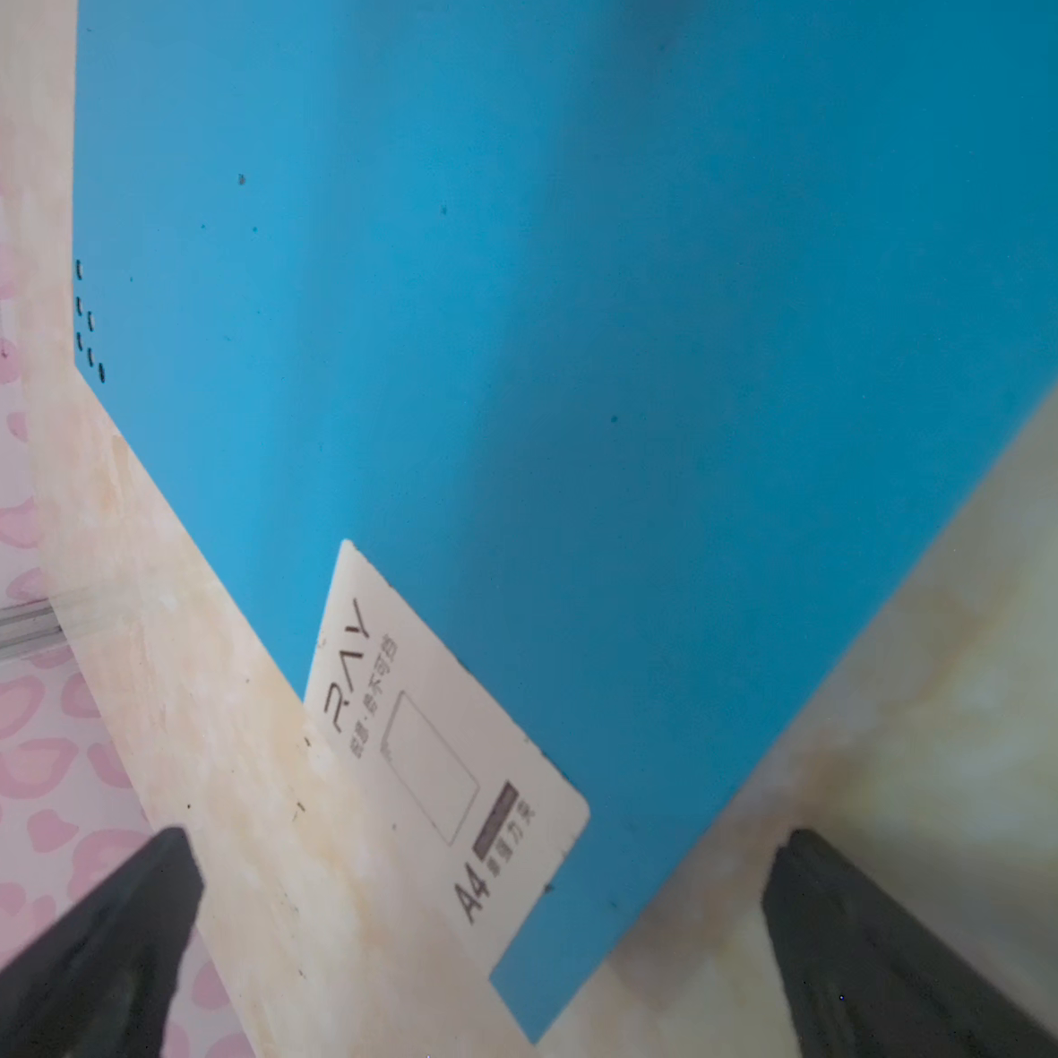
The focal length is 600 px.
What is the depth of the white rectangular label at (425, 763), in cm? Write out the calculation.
Actual span ≈ 8.0 cm
Edges: (318, 644), (542, 893)
Span in the image = sqrt((542 - 318)^2 + (893 - 644)^2) = 335 px
Depth = focal length * actual span / span in the image = 600 * 8.0 / 335 = 14.3 cm
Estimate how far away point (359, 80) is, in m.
0.120
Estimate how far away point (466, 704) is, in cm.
12.8
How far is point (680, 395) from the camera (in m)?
0.086
